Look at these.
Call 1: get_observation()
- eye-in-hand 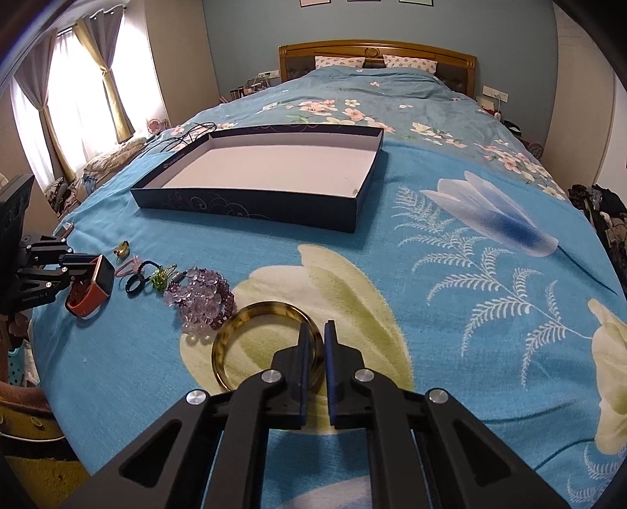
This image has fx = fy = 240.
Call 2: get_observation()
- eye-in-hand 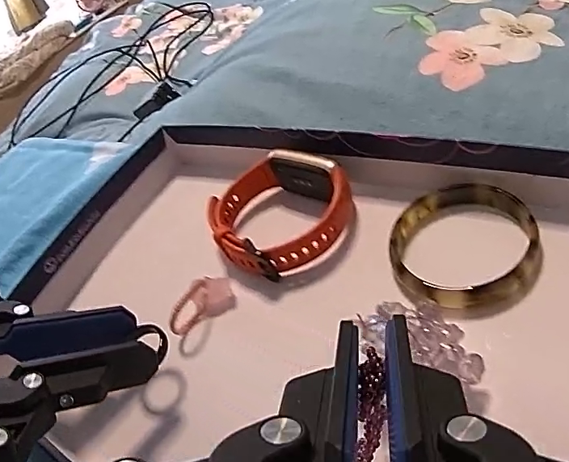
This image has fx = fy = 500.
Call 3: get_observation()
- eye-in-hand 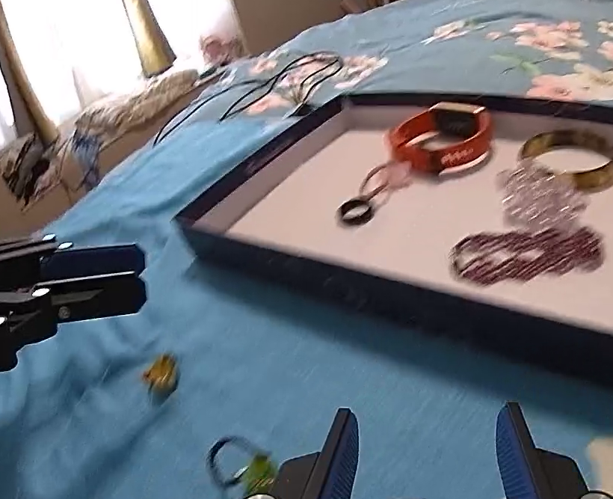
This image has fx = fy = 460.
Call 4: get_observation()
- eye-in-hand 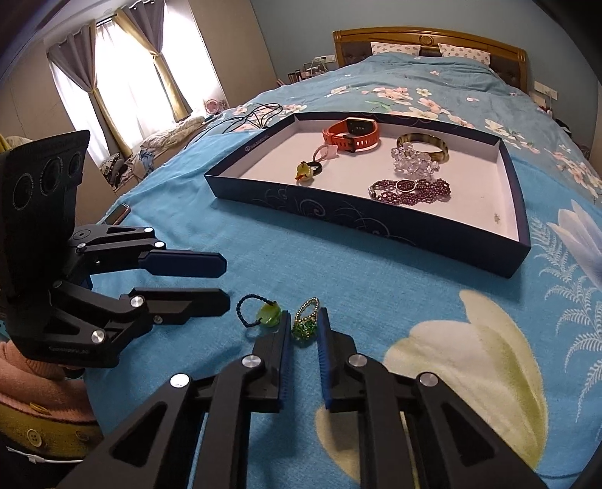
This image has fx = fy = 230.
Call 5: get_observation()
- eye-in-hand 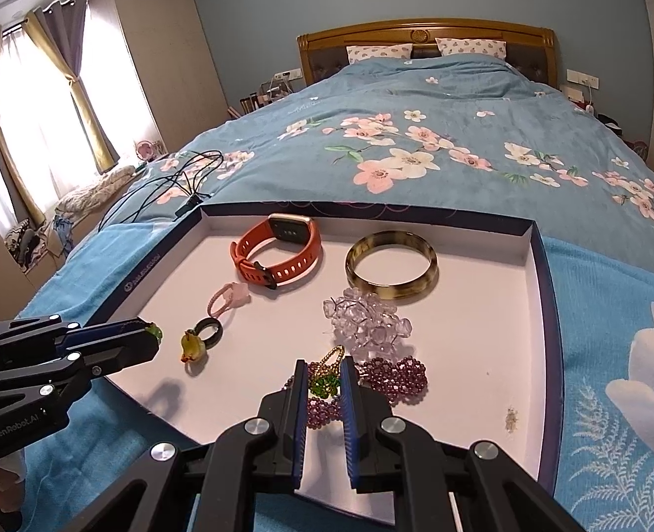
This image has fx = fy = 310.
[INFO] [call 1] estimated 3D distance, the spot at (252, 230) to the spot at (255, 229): 0.3 centimeters
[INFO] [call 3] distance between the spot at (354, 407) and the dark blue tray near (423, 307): 4.7 centimeters
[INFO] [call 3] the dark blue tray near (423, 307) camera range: 17.0 centimeters
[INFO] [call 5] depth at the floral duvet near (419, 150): 49.8 centimeters
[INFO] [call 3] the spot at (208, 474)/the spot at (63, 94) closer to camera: The spot at (208, 474)
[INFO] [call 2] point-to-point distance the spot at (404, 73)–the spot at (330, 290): 27.9 centimeters
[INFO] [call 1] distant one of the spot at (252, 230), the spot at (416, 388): The spot at (252, 230)
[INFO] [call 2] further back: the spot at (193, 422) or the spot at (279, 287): The spot at (279, 287)
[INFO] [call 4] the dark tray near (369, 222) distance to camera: 15.3 centimeters
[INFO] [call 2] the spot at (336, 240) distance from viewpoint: 21.7 centimeters
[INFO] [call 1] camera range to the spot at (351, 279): 15.3 centimeters
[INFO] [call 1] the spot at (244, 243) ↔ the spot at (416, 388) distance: 15.9 centimeters
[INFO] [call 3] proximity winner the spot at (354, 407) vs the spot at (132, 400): The spot at (354, 407)
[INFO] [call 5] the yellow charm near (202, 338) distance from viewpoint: 18.8 centimeters
